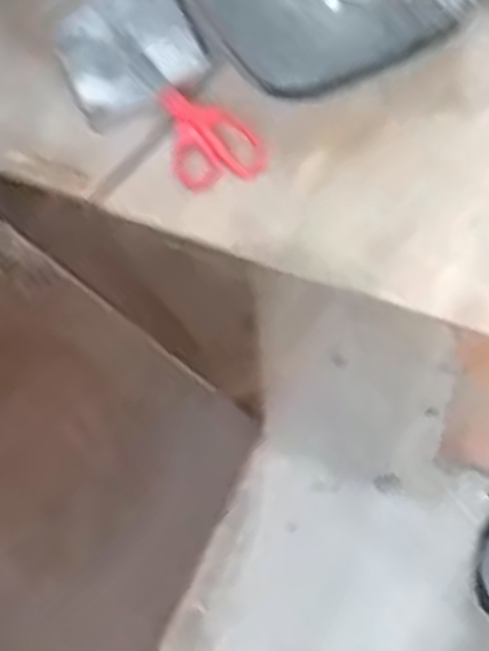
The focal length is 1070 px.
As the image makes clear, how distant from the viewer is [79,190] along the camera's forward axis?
935mm

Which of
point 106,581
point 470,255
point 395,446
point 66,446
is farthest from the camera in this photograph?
point 395,446

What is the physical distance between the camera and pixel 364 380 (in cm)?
146.5

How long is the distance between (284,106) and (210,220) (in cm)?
12.1

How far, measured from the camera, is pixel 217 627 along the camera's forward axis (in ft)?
4.66

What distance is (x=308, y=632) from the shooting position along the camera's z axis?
1407 mm

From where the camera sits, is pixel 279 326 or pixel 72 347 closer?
pixel 72 347

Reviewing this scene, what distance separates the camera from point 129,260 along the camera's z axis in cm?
148.3

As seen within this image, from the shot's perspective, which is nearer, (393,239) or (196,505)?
(393,239)

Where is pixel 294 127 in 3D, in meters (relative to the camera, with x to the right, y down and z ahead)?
(0.043, -0.174, 0.932)

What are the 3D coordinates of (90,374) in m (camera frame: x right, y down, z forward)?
(-0.139, 0.043, 1.011)

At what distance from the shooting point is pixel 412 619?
1.39 meters

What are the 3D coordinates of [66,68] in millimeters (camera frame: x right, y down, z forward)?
(-157, -229, 959)

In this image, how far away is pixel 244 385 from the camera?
61.51 inches

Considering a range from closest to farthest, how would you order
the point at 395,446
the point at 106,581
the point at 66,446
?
the point at 66,446 → the point at 106,581 → the point at 395,446

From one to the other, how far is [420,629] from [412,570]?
0.07 m

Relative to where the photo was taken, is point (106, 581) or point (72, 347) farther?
point (106, 581)

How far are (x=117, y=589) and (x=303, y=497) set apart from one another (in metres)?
0.34

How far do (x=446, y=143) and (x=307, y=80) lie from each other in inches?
5.31

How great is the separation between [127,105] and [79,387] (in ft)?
0.85

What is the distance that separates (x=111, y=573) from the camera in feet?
3.82

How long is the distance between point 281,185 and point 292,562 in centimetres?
66.1

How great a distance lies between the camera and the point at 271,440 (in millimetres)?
1471
